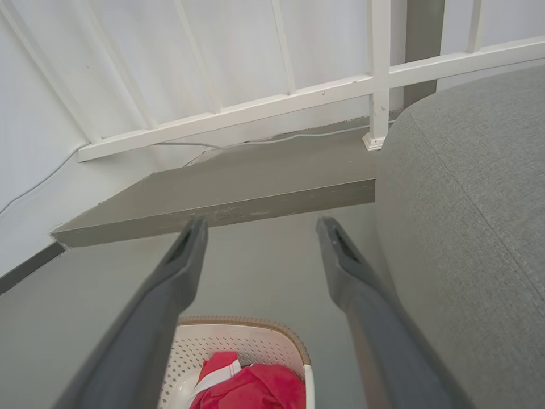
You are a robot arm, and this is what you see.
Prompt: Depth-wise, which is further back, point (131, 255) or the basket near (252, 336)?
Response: point (131, 255)

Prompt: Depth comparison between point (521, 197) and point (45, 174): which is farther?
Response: point (45, 174)

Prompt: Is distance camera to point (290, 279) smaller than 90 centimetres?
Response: yes

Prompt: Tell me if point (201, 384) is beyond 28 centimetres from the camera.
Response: yes

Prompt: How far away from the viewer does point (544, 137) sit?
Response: 23.0 centimetres

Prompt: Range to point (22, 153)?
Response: 67.9 centimetres

